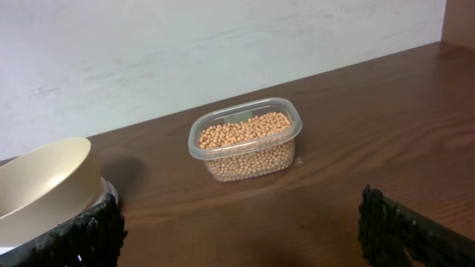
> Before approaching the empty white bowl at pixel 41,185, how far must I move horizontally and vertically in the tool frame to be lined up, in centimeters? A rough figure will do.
Go 31 centimeters to the left and 16 centimeters down.
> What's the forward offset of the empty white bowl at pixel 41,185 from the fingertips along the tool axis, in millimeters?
237 millimeters.
